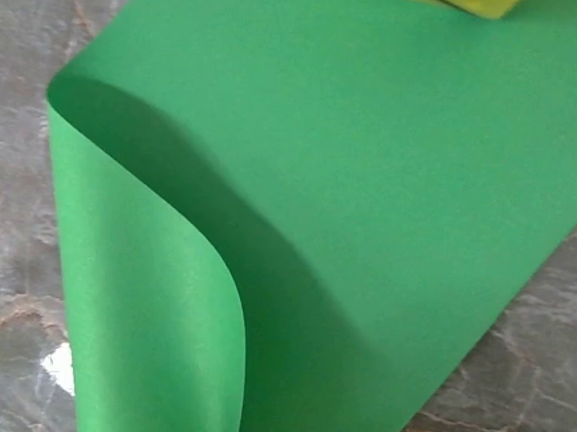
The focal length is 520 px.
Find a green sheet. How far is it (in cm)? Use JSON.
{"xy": [380, 155], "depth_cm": 9.0}
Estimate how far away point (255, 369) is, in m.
0.095
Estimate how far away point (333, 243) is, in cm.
9.1
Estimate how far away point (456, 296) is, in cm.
8.6
